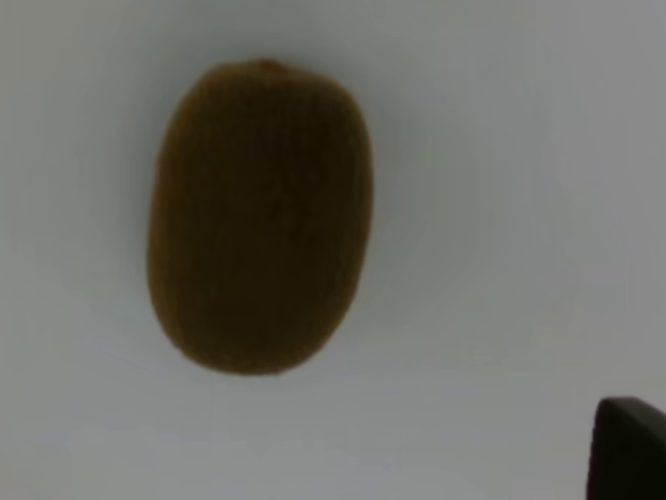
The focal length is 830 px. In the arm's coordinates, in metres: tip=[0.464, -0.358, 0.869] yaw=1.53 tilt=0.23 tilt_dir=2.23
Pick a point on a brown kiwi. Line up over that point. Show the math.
Brown kiwi: at (261, 213)
Where the gripper would land: (184, 271)
Offset right in the picture: about 0.018 m
Offset up in the picture: about 0.014 m
Picture right, in the arm's axes = (cos(yaw), sin(yaw)) = (cos(1.53), sin(1.53)) = (0.041, 0.999)
Picture up, in the arm's axes = (-sin(yaw), cos(yaw)) = (-0.999, 0.041)
Move = offset right * picture right + offset up * picture up = 0.018 * (0.041, 0.999) + 0.014 * (-0.999, 0.041) = (-0.013, 0.019) m
Target = tip + move = (0.464, -0.358) + (-0.013, 0.019) = (0.451, -0.339) m
Length of the move = sqrt((-0.013)^2 + 0.019^2) = 0.023 m
Lined up before moving (within 0.02 m)? 0.023 >= 0.02, so no
